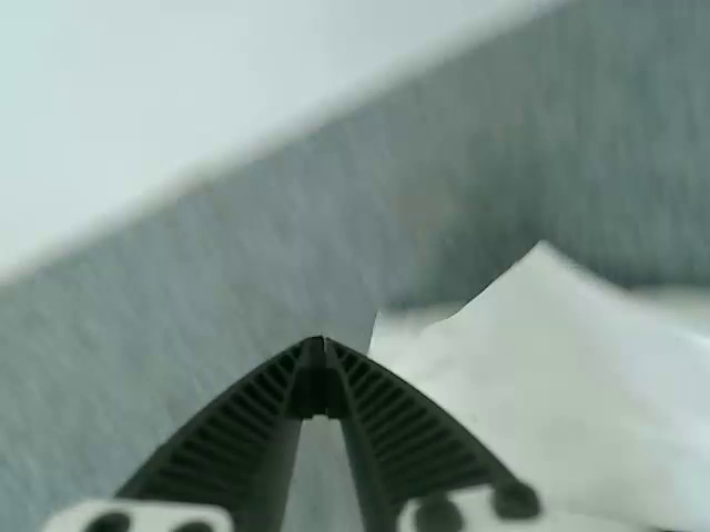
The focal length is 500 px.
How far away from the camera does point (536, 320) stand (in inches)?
12.38

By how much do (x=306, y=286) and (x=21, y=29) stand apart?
23.8 cm

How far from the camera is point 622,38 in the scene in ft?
1.189

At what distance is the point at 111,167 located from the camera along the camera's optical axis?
16.22 inches

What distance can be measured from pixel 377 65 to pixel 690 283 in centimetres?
27.3

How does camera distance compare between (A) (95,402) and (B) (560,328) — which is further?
(A) (95,402)

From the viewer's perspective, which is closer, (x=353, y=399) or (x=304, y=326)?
(x=353, y=399)

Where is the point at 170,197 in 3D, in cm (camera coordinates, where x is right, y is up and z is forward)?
(-15.8, 6.0, 43.5)

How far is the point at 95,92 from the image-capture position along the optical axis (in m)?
0.353

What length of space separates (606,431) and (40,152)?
0.428 metres

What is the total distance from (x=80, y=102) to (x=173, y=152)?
80 mm

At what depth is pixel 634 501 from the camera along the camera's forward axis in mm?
271

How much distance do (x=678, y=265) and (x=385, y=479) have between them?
291 mm

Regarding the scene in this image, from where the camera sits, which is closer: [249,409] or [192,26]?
[249,409]

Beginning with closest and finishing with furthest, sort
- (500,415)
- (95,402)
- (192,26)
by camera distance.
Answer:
(500,415)
(192,26)
(95,402)

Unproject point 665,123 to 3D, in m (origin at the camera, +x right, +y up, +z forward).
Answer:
(0.207, 0.095, 0.333)

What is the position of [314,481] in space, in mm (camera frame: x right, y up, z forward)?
(-24, -137, 321)

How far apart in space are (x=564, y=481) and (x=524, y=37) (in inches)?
12.40

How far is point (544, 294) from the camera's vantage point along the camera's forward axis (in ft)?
1.044

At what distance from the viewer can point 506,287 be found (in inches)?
12.84

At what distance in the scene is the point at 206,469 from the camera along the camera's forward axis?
87 millimetres

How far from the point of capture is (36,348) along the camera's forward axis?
423 millimetres

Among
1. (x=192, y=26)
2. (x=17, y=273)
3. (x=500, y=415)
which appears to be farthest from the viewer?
(x=17, y=273)
